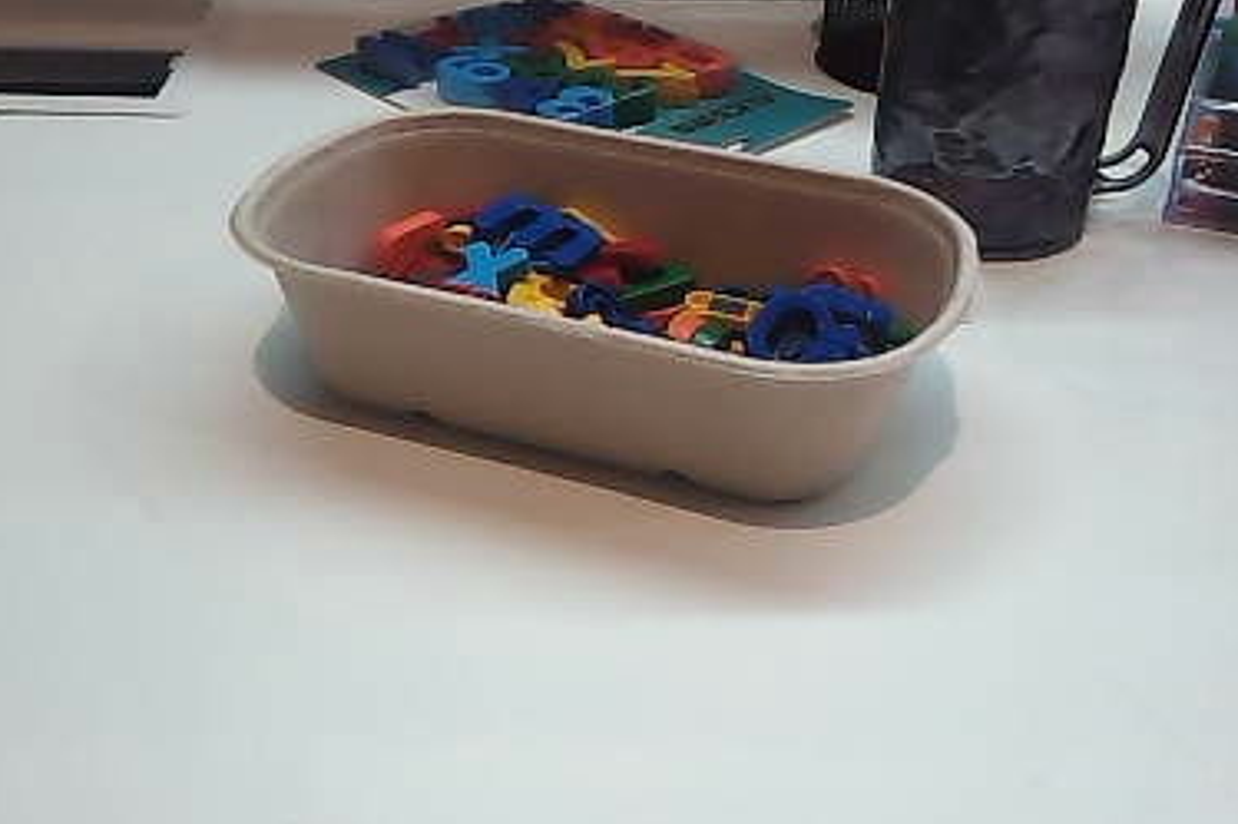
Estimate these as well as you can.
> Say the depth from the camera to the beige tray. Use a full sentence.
From the lens, the beige tray is about 34.6 centimeters away.
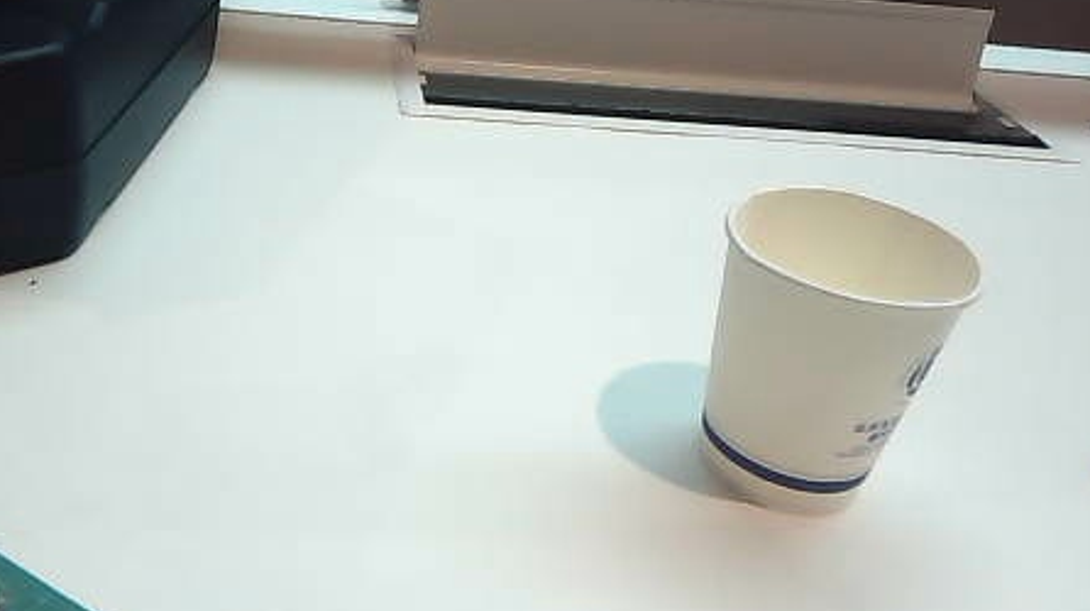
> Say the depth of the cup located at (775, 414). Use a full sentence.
From the lens, the cup located at (775, 414) is about 33.4 centimeters away.
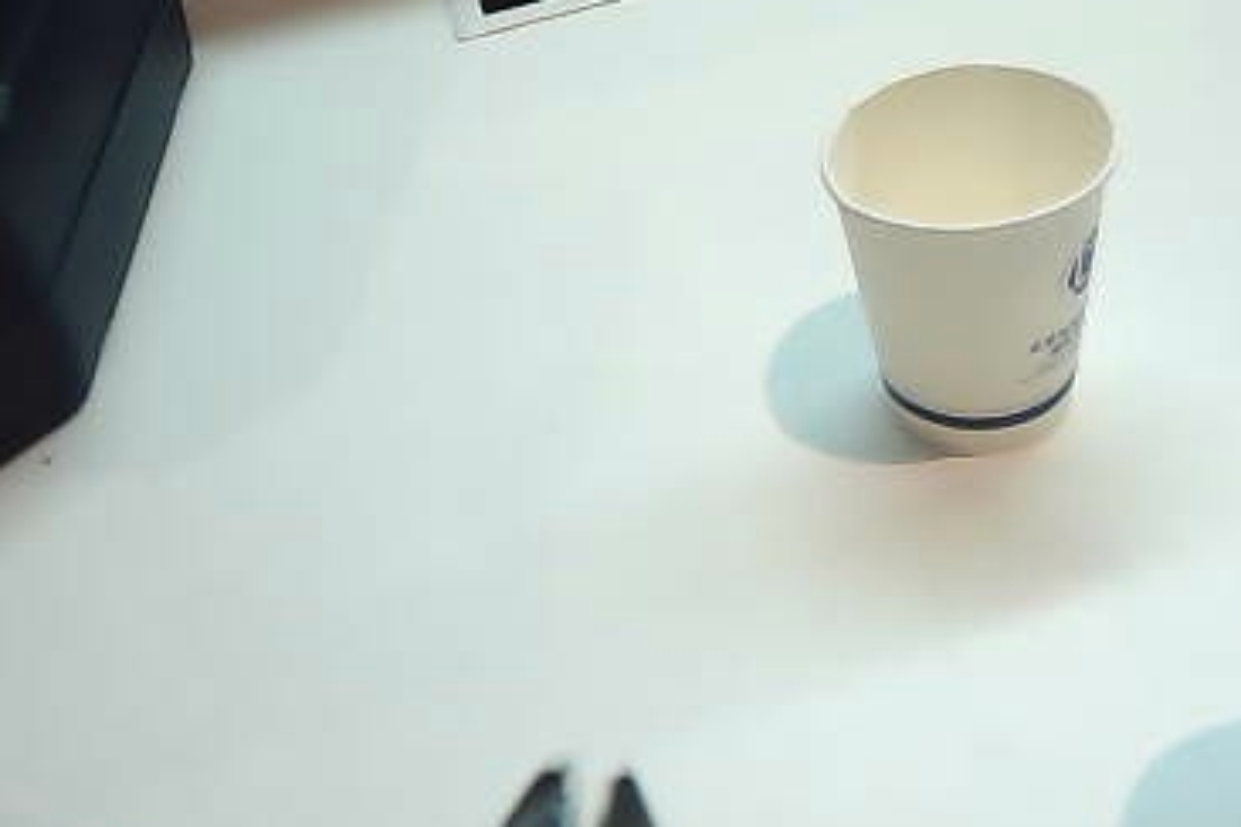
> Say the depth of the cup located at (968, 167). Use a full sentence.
From the lens, the cup located at (968, 167) is about 41.8 centimeters away.
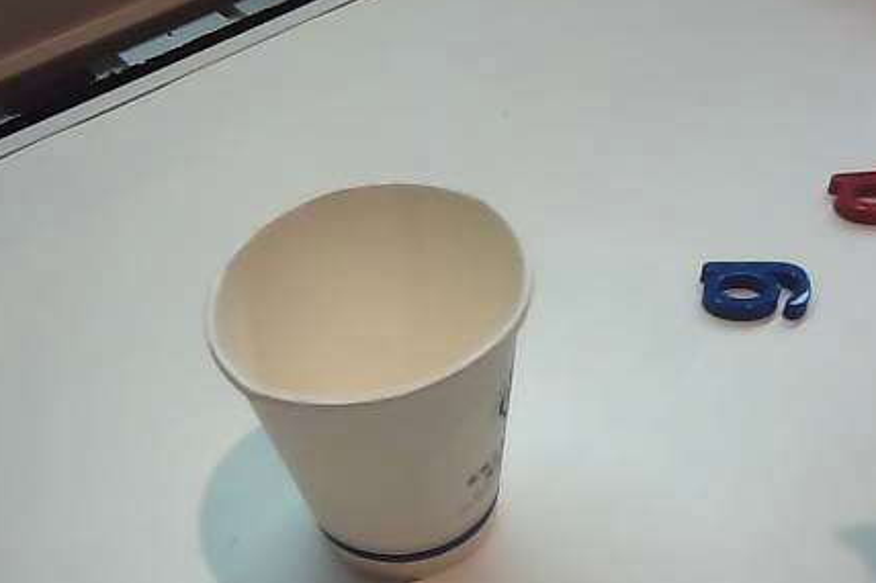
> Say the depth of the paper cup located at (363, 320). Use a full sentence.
From the lens, the paper cup located at (363, 320) is about 24.6 centimeters away.
